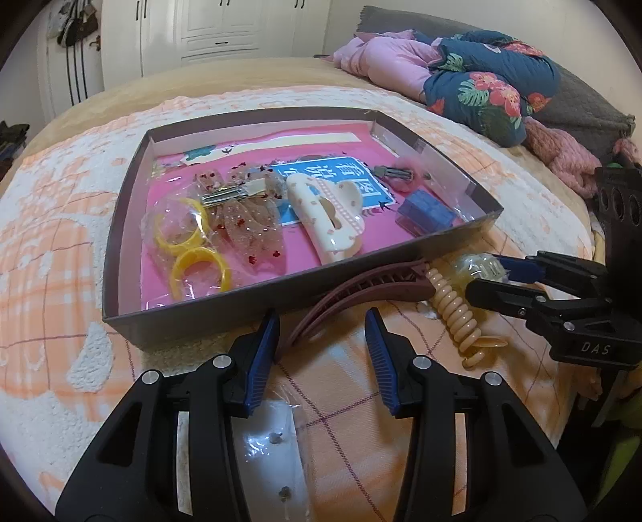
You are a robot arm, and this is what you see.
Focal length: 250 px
Query: How far from the camera would you say the brown hair clip @ (361, 289) is?
Result: 12.5 centimeters.
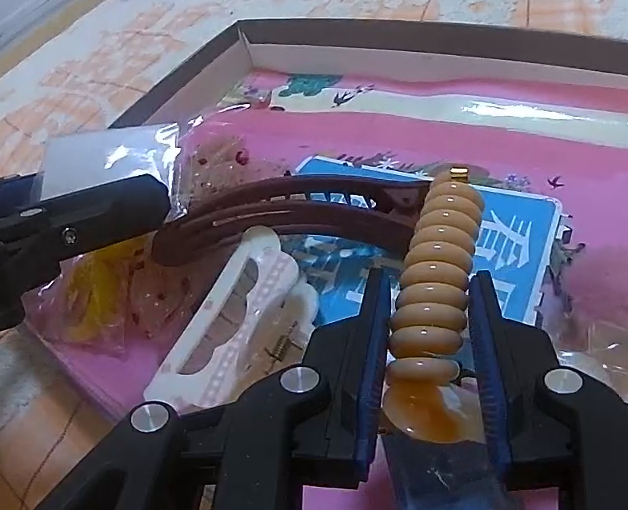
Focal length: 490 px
Query: How far from the camera would you say the blue card @ (511, 246) is?
Result: 17.0 centimeters.
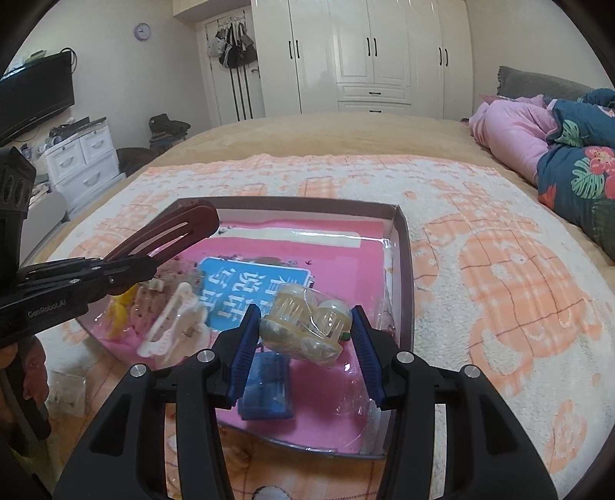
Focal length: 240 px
Query: How far from the camera would you say the blue block @ (265, 389) is?
Result: 11.7 centimeters.
